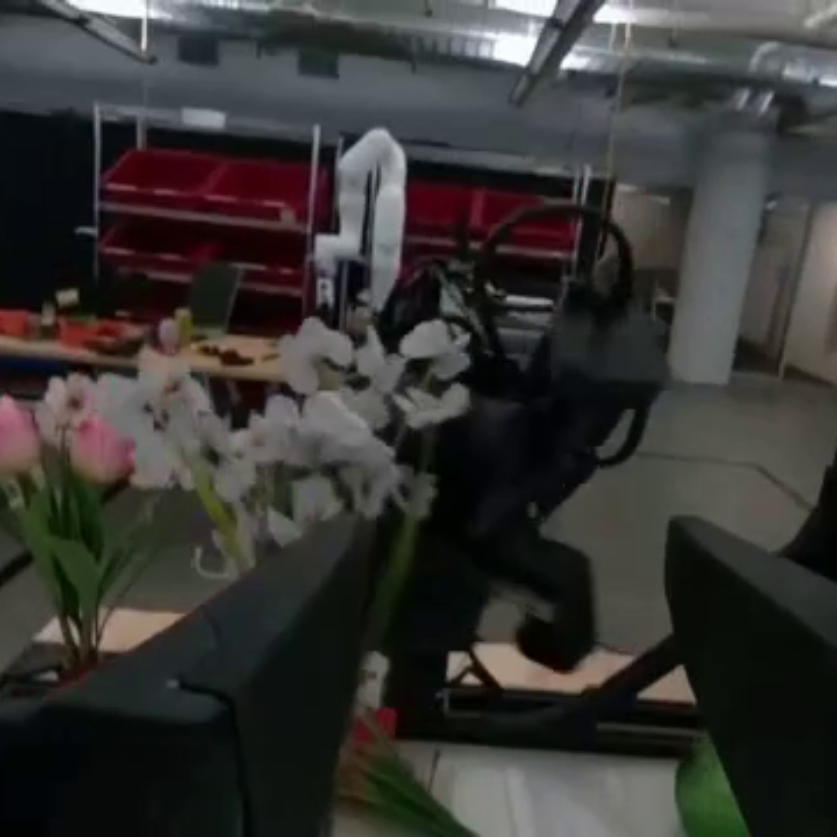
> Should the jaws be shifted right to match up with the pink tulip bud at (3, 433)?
no
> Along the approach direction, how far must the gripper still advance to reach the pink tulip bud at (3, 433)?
approx. 30.5 centimetres
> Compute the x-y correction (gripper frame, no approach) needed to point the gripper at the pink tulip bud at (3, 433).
left 27.1 centimetres; down 9.6 centimetres
